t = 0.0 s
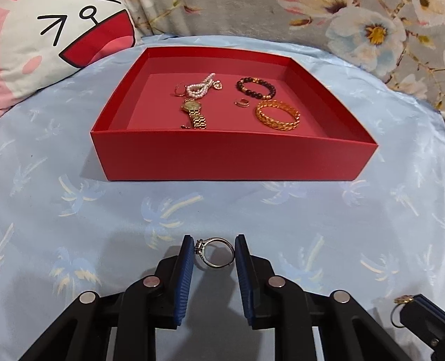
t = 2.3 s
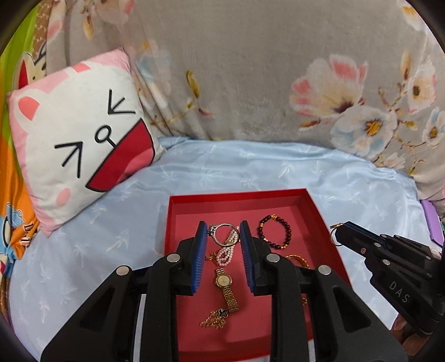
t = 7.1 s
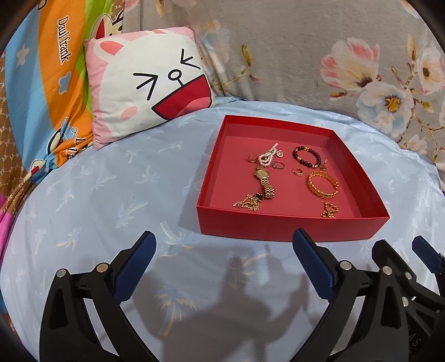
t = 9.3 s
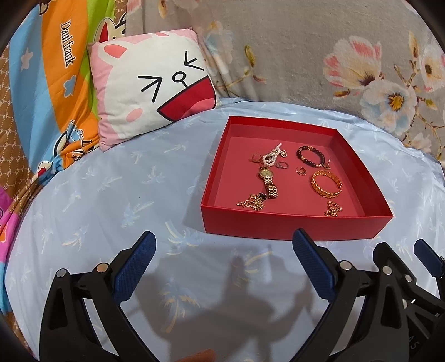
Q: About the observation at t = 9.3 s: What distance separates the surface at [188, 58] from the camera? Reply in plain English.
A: It's about 0.374 meters away.
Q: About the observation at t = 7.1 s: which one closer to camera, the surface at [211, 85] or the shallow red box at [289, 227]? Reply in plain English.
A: Going with the shallow red box at [289, 227].
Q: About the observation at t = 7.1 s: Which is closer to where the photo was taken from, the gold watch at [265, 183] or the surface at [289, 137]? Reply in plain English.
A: The gold watch at [265, 183], I think.
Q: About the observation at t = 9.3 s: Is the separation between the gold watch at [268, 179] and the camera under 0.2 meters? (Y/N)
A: N.
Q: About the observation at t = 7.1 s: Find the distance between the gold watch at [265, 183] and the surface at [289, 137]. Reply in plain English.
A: They're about 0.154 meters apart.
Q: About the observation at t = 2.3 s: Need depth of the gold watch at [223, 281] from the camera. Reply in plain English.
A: About 0.206 meters from the camera.
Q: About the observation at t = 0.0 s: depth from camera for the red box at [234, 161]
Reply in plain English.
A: Somewhere near 0.158 meters.
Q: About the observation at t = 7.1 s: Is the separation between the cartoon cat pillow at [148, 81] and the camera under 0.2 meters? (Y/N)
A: N.
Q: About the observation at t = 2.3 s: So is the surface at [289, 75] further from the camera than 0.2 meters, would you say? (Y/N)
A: Y.
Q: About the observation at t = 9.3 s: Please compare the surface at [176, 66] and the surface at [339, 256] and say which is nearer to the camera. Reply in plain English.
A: Closer: the surface at [339, 256]
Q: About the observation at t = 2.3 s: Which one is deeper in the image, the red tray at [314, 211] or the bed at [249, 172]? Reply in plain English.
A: It's the bed.
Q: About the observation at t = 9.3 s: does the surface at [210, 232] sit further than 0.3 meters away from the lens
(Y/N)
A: N.
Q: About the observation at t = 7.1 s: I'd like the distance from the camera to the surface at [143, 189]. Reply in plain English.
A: It's 0.237 meters away.
